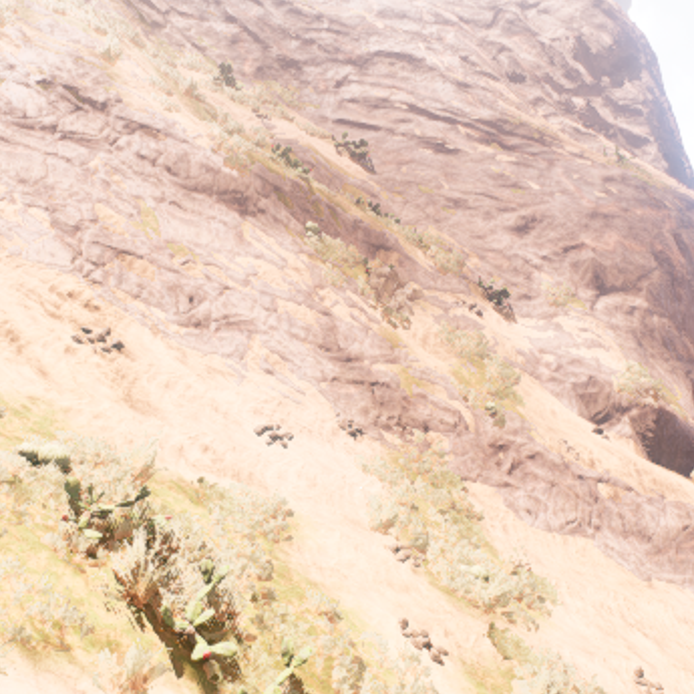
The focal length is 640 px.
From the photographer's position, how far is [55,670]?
3683 mm

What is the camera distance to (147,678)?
3972 millimetres

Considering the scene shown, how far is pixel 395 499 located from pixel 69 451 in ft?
16.1

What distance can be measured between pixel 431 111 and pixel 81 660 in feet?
77.5

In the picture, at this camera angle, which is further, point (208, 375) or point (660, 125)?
point (660, 125)

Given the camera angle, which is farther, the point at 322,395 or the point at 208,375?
the point at 322,395

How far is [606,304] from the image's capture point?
19.3 metres

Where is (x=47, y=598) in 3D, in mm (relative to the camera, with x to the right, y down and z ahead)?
(-2093, 1755, 4193)

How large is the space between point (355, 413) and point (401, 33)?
23771 mm

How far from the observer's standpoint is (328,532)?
756cm

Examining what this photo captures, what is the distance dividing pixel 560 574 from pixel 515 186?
14280 mm

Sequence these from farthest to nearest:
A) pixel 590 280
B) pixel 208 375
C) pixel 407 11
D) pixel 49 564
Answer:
1. pixel 407 11
2. pixel 590 280
3. pixel 208 375
4. pixel 49 564

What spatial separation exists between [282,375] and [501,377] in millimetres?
5184

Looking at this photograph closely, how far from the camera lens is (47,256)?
918cm

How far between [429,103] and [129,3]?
36.4ft

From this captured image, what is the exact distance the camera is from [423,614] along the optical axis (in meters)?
6.95

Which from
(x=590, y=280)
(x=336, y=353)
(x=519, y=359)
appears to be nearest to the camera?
(x=336, y=353)

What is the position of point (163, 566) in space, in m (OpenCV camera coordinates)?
(-1.43, 1.70, 4.78)

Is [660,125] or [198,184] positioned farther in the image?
[660,125]

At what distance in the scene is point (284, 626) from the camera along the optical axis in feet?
17.3

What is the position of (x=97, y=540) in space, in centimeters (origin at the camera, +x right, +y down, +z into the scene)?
(-203, 157, 493)

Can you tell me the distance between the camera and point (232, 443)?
821 centimetres

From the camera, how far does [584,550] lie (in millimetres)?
11275
